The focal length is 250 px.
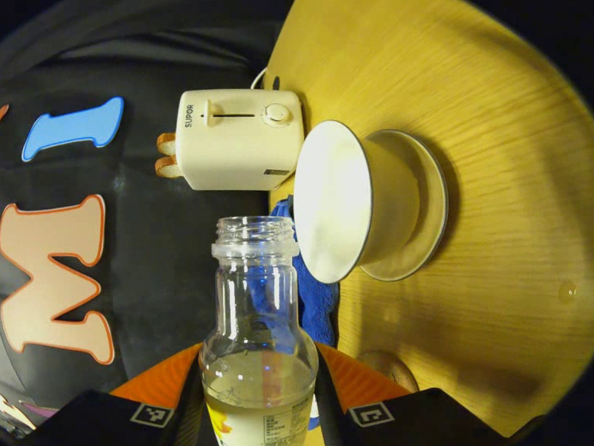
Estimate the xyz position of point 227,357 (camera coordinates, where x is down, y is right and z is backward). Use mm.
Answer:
(63, -27, -84)

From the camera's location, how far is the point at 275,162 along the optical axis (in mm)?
320

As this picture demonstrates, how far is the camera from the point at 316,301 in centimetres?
25.6

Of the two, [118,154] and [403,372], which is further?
[118,154]

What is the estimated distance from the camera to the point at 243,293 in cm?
9.2

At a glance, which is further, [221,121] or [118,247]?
[118,247]

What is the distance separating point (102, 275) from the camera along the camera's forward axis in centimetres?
35.9

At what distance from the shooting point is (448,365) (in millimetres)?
100

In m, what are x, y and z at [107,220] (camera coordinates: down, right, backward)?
(-0.016, -0.372, -0.383)

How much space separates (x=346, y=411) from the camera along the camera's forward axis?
2.36 inches

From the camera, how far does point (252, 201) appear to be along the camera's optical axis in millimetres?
494

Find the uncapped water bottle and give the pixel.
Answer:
[259, 364]

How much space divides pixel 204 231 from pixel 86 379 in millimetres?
489

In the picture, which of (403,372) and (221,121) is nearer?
(403,372)

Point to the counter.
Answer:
(506, 194)

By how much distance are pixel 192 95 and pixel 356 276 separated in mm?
323

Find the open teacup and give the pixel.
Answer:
(360, 202)

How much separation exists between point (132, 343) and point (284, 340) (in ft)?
1.51

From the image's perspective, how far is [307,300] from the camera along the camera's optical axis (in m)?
0.27

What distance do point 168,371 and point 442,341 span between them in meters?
0.15
